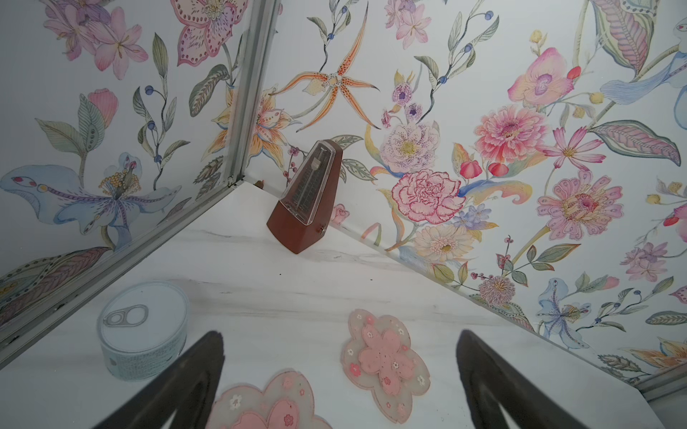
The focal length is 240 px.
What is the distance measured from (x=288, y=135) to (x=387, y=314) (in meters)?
0.419

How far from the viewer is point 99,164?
0.304m

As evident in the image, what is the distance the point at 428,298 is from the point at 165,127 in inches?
22.91

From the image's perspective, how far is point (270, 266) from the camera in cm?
42.9

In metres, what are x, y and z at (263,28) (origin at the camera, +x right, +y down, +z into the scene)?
(-0.145, -0.319, 0.455)

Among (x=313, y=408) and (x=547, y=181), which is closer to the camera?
(x=313, y=408)

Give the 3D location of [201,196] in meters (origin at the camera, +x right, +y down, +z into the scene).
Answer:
(-0.319, -0.026, 0.557)

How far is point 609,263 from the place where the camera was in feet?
1.777

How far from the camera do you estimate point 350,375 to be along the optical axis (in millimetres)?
344

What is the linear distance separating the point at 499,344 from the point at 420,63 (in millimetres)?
569

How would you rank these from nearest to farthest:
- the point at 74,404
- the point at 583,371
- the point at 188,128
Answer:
the point at 74,404 < the point at 188,128 < the point at 583,371

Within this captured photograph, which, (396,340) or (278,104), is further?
(278,104)

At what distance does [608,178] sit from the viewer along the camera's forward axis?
0.468 meters

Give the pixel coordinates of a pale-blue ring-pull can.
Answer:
(143, 330)

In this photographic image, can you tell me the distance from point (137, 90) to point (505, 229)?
0.714 m

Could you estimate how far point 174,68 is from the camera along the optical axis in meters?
0.340

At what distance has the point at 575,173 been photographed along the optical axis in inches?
18.83

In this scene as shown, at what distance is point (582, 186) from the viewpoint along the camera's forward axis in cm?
48.5
